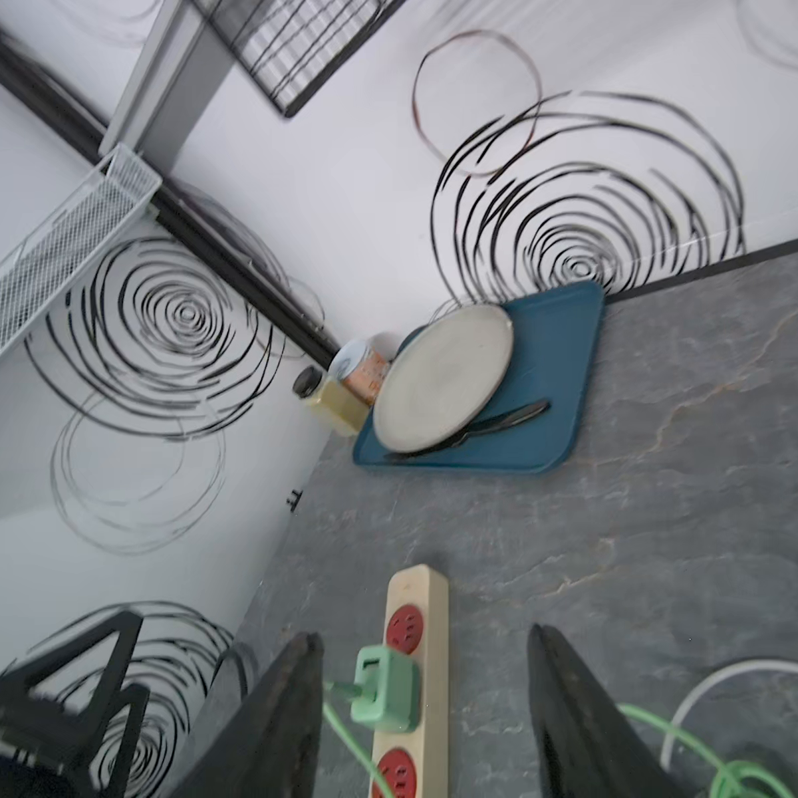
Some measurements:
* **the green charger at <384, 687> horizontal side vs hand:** left
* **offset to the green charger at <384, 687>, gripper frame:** 28 mm left; 186 mm down; 111 mm forward
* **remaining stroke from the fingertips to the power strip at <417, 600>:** 192 mm
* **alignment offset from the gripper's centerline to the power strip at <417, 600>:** 9 mm left; 210 mm down
